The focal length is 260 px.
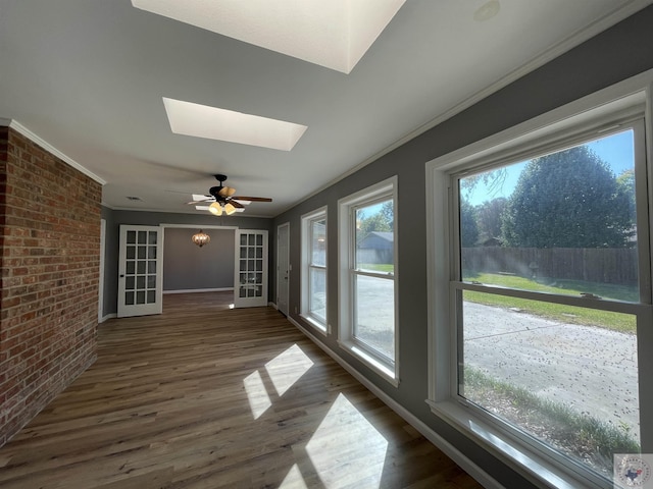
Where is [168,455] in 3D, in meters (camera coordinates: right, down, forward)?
(-1.09, 1.47, 1.82)

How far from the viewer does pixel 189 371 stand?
313 centimetres

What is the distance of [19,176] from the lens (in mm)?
2055

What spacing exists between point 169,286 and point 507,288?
32.4 feet

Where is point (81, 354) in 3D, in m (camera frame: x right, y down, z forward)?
(-2.82, 1.26, 3.02)

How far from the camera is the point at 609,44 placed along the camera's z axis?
3.65 feet

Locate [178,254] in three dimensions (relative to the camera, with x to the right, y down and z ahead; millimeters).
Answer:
(-5148, 336, 9117)

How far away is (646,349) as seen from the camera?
3.50 feet

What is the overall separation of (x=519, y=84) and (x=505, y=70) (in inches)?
4.3

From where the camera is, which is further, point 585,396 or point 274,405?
point 274,405

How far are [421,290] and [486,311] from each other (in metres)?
0.45

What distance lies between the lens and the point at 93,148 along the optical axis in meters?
2.45

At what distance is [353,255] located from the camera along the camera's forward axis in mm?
3377

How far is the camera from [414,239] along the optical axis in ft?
7.07

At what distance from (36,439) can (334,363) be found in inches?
106

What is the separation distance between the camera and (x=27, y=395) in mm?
2146

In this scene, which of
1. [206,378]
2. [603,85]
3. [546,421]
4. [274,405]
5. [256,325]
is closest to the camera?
[603,85]

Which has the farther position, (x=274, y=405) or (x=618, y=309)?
(x=274, y=405)

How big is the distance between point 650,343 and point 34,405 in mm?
4078

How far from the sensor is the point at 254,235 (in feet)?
22.7

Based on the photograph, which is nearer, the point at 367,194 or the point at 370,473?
the point at 370,473

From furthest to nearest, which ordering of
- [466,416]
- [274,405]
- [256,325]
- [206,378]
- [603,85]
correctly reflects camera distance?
[256,325], [206,378], [274,405], [466,416], [603,85]

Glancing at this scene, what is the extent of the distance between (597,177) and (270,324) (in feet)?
16.4
